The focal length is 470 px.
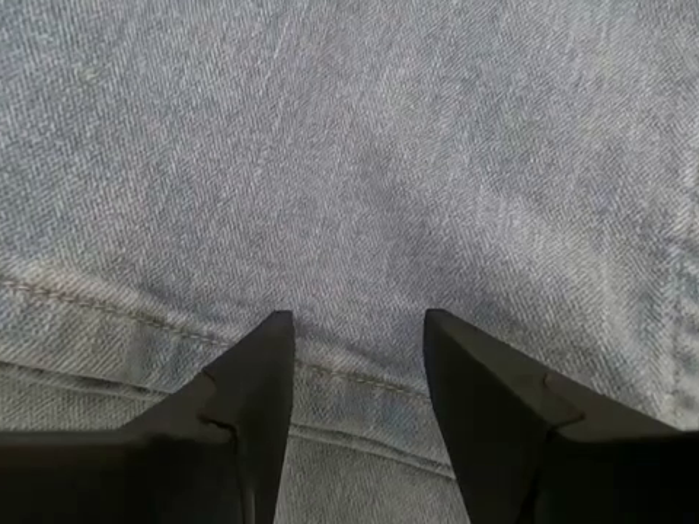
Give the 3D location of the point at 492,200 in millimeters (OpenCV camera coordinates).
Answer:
(38, -17, 130)

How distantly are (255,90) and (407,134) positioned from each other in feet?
0.134

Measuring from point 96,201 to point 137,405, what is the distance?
46 millimetres

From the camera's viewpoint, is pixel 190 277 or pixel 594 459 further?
pixel 190 277

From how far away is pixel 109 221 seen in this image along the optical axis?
0.100 m

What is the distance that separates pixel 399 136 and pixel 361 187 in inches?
0.70

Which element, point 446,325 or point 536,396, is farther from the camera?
point 446,325

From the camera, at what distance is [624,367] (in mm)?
134

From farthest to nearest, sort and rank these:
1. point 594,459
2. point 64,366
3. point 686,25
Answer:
point 686,25, point 64,366, point 594,459

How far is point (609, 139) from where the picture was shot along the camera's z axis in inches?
5.68

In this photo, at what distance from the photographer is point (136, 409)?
0.100 meters

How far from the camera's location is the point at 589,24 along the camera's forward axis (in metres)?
0.149

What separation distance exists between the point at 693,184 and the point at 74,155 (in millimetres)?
173

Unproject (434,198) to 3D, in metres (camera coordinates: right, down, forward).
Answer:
(0.022, -0.016, 0.124)

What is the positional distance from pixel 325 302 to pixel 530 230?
0.198 ft

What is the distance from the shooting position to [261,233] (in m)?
0.111

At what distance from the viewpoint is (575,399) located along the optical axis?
6.7 cm

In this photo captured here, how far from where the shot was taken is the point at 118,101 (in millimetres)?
104

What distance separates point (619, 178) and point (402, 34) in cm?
7.6

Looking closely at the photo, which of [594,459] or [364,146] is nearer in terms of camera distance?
[594,459]

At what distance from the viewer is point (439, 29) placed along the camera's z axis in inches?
5.24

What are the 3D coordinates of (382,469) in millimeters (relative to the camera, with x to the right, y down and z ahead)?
(8, 51, 115)

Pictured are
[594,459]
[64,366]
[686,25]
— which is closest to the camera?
[594,459]
